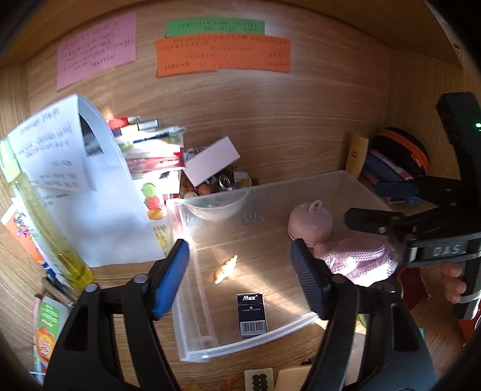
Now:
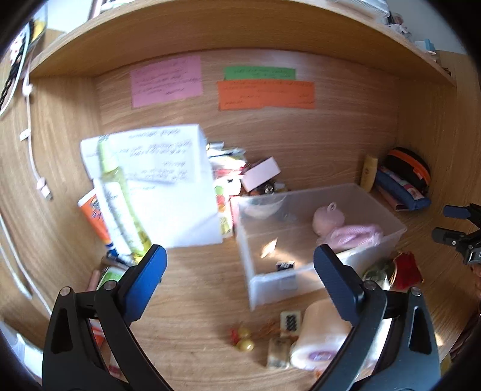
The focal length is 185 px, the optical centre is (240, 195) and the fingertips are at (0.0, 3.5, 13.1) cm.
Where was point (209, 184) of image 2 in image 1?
[129, 183]
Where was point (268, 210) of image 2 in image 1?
[224, 212]
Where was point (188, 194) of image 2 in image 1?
[105, 201]
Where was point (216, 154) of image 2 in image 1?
[144, 137]
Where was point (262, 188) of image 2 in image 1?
[215, 181]
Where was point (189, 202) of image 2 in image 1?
[109, 211]
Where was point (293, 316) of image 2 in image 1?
[263, 376]
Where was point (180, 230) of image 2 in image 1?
[110, 246]
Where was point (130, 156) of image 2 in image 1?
[26, 157]
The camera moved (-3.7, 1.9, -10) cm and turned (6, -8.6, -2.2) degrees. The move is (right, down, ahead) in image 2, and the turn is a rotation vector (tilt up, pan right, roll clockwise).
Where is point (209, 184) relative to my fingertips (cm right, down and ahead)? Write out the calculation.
Same point in image 1: (129, 183)
Lens distortion: too large to triangulate
Estimated depth: about 26.8 cm
Right of the camera = (x - centre x) * depth / focal length = (209 - 240) * 26.8 / 185 = -4.5 cm
Down from the camera = (y - centre y) * depth / focal length = (184 - 195) * 26.8 / 185 = -1.6 cm
From the fingertips = (right, down, depth) - fingertips = (-4.5, -1.6, 26.8) - (0.0, 3.5, 13.1) = (-4.5, -5.1, 13.7) cm
Is that point where the fingertips would close? no
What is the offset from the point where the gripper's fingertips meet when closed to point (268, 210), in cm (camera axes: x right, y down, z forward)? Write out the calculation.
Same point in image 1: (224, 212)
Lens distortion: small
Without the rotation = (224, 212) rotated by (-6, 8.6, 2.2) degrees = (251, 232)
Disparity in y = 232 - 210 = 22 px
Pixels from centre = 232 - 195 = 37 px
Depth = (focal length * move down - pixels from centre * move ahead) / disparity = (185 * 1.9 - 37 * (-10)) / 22 = (351.5 - (-370)) / 22 = 721.5 / 22 = 32.8 cm
Right of the camera = (x - centre x) * depth / focal length = (268 - 240) * 32.8 / 185 = 5.0 cm
Down from the camera = (y - centre y) * depth / focal length = (210 - 195) * 32.8 / 185 = 2.7 cm
From the fingertips = (right, down, depth) - fingertips = (5.0, 2.7, 32.8) - (0.0, 3.5, 13.1) = (5.0, -0.8, 19.7) cm
Is that point where the fingertips would close? no
